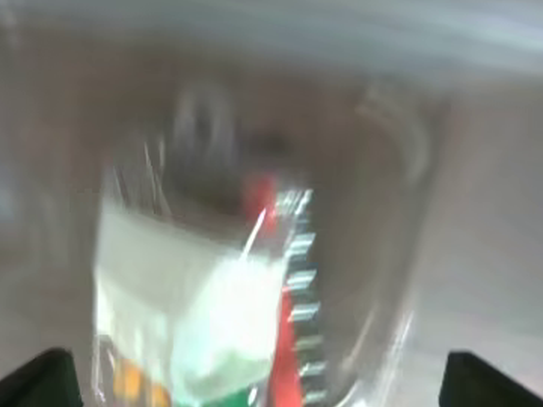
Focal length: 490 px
Which of pixel (237, 308) and pixel (178, 222) is at the greater distance from the camera?
=> My answer is pixel (178, 222).
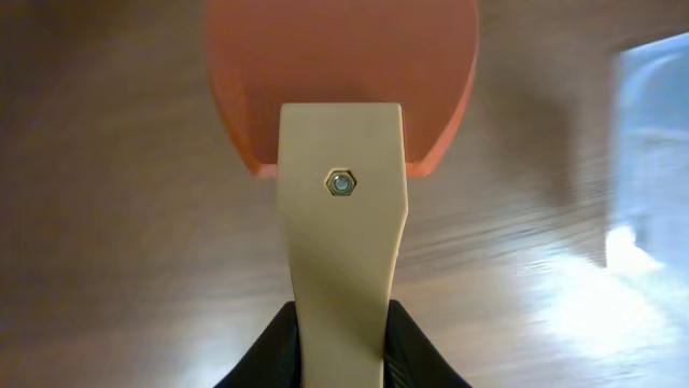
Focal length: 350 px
Which of pixel (178, 263) and pixel (83, 58) is at the greater distance from the camera?
=> My answer is pixel (178, 263).
